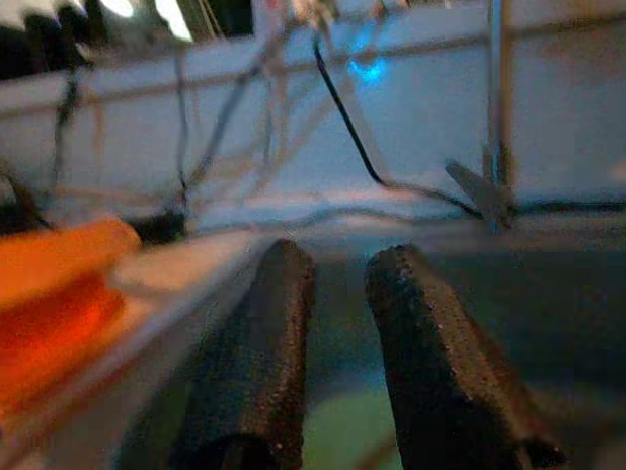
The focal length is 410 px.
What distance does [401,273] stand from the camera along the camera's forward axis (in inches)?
3.39

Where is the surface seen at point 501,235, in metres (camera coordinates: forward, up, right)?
(0.429, 0.000, 0.202)

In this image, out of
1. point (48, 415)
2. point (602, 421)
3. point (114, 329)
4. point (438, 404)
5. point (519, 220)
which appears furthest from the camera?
point (519, 220)

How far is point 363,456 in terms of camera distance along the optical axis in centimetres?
37.4

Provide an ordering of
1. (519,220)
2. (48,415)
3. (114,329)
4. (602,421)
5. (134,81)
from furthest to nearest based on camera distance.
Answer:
1. (134,81)
2. (519,220)
3. (602,421)
4. (114,329)
5. (48,415)

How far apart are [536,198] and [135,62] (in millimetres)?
528

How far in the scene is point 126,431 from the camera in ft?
0.679

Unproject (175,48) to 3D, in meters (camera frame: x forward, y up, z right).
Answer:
(0.492, 0.230, -0.168)

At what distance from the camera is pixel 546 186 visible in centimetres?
47.1

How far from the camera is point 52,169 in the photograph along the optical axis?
0.623 meters

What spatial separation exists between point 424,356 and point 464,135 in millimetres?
451

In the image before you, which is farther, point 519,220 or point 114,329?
point 519,220

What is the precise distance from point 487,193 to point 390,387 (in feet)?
1.223

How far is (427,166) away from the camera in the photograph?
0.490 metres

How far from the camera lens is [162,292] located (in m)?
0.386

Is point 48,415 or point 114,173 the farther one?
point 114,173

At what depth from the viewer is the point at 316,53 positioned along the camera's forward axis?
18.29 inches

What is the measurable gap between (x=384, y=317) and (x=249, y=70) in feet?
1.525

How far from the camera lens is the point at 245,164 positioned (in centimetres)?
55.0

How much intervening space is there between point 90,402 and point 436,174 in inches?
16.37

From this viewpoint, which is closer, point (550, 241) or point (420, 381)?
point (420, 381)

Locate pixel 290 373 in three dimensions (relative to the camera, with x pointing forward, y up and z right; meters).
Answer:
(0.063, -0.021, -0.003)

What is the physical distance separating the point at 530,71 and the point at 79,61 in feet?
1.837
